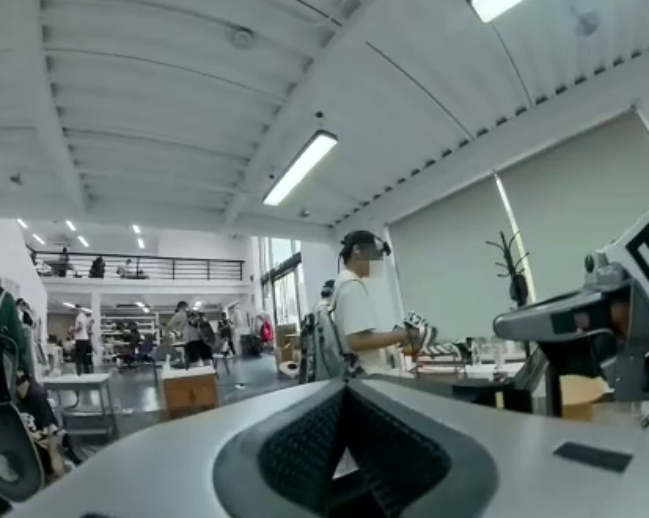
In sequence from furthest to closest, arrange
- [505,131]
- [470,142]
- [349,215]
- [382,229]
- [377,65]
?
[349,215] > [382,229] > [470,142] > [505,131] > [377,65]

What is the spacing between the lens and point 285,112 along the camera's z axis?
1687mm

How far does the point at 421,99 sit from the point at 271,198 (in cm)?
169.3

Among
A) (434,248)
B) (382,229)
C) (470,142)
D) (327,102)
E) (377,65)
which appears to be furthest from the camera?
(382,229)

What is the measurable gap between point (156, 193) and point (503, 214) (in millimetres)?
3984

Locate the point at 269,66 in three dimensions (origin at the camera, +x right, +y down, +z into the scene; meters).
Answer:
(-0.386, -1.293, 1.335)

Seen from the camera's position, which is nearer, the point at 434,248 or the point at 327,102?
the point at 327,102

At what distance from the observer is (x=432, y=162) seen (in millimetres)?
2596

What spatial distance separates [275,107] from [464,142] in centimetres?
200.3

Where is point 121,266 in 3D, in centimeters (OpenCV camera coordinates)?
(-352.6, 10.3, 346.6)

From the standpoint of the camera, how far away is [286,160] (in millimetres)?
2349

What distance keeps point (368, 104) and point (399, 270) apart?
2.219m

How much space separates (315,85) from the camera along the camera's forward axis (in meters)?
1.472

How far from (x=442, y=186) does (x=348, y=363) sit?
243.1 cm

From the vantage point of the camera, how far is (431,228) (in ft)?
9.484

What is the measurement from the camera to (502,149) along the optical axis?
6.547ft

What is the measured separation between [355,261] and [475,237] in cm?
195.3

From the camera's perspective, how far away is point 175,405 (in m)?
2.036

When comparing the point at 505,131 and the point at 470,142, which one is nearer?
the point at 505,131

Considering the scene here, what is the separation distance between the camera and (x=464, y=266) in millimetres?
2498

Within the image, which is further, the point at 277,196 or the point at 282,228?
the point at 282,228

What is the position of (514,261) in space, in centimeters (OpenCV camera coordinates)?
(198.9, 1.5, 205.5)

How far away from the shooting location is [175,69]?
1194 mm
